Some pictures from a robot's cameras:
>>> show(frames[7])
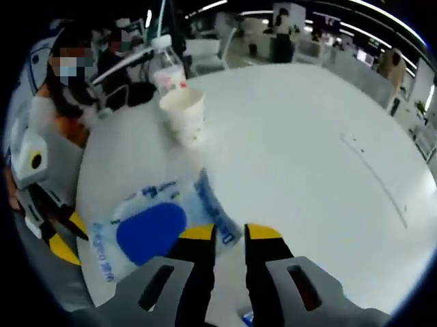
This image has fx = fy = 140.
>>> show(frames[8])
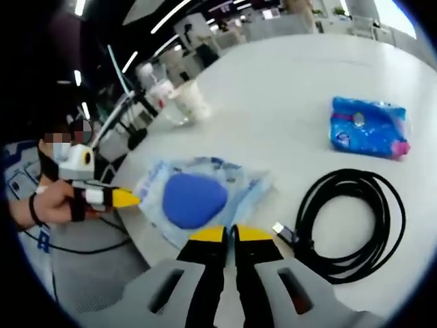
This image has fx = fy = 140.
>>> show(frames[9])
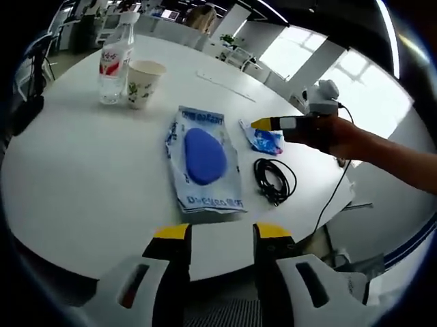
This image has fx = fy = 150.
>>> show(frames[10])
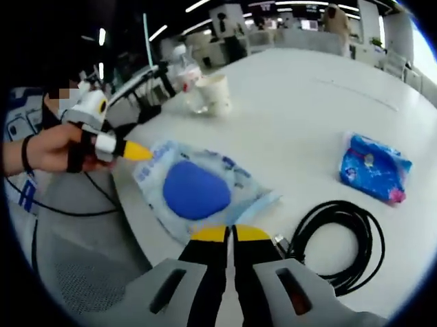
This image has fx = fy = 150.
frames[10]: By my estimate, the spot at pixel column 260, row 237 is 8.2 centimetres from the camera.
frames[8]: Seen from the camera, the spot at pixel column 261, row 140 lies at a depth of 19.8 centimetres.
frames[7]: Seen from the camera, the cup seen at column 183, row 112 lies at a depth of 17.2 centimetres.
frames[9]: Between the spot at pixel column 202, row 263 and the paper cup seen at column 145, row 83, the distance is 27.5 centimetres.
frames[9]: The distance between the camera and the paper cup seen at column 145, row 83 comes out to 18.4 centimetres.
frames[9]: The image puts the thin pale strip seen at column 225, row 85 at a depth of 54.1 centimetres.
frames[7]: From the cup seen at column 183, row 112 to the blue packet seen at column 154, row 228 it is 14.7 centimetres.
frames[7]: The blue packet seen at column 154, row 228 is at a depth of 14.5 centimetres.
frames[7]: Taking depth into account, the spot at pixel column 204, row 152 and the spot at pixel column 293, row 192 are 14.2 centimetres apart.
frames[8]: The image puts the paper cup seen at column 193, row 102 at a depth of 27.1 centimetres.
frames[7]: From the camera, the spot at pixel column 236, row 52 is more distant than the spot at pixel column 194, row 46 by 193.5 centimetres.
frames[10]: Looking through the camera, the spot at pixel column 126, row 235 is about 20.5 centimetres away.
